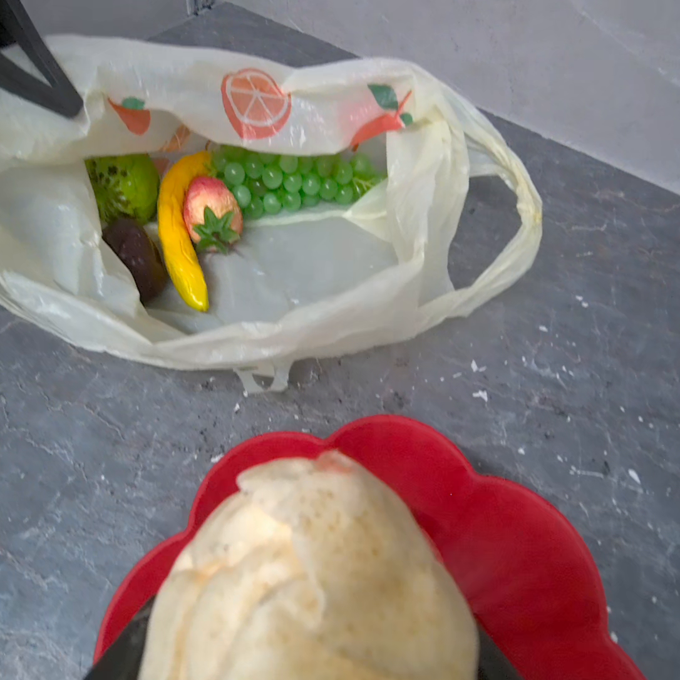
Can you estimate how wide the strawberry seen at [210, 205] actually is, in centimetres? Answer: My estimate is 4.8 centimetres.
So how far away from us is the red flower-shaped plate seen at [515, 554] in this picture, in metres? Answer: I'd say 0.238 metres.
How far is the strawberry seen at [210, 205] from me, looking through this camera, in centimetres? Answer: 34.5 centimetres from the camera.
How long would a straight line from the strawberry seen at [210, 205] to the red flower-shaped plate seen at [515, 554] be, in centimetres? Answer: Somewhere around 31.8 centimetres.
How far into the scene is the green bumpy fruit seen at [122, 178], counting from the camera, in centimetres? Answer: Depth: 35.1 centimetres.
